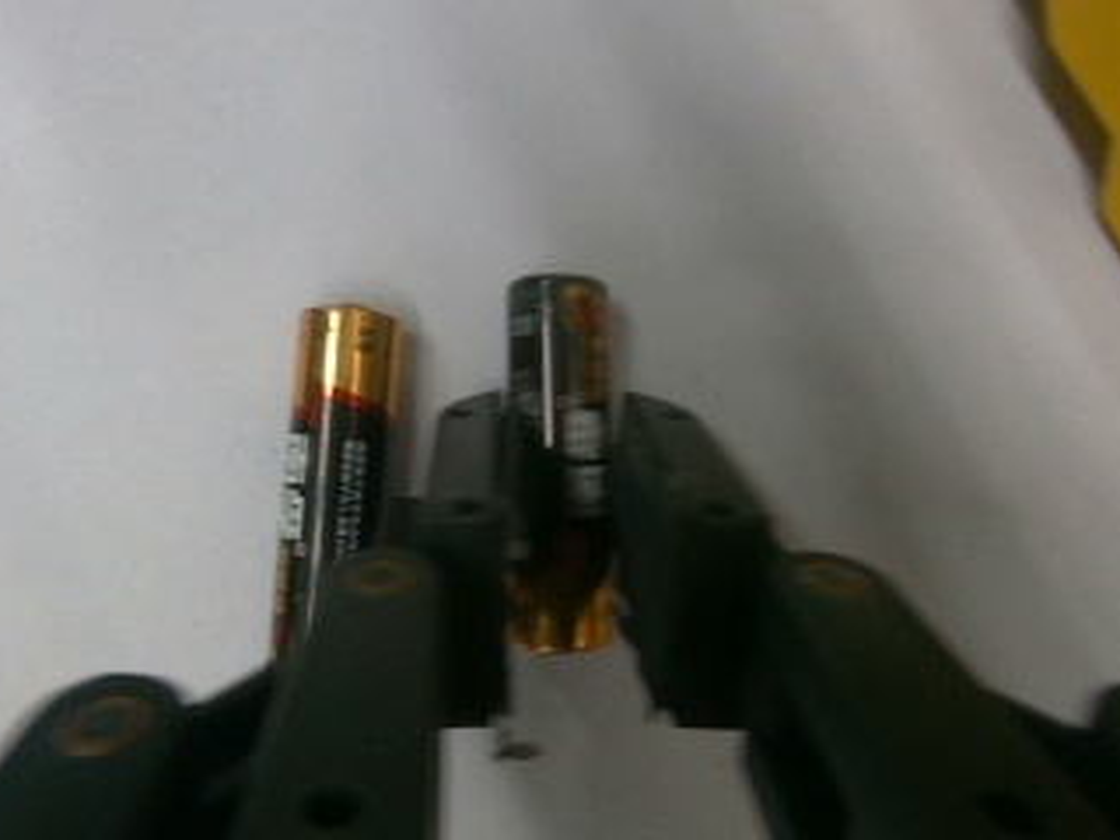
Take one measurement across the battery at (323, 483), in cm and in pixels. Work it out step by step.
Real size ≈ 1.3 cm
Edge pixels: (285, 479), (382, 490)
Apparent size = √((382 - 285)² + (490 - 479)²) = 98 px
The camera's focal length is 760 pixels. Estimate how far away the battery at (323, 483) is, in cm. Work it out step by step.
Depth = focal length × real size / apparent size = 760 × 1.3 / 98 = 10.1 cm
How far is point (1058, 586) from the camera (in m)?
0.108
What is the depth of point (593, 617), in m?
0.087
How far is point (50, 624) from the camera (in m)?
0.111
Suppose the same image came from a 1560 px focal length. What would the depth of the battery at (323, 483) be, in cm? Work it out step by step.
Depth = focal length × real size / apparent size = 1560 × 1.3 / 98 = 20.7 cm
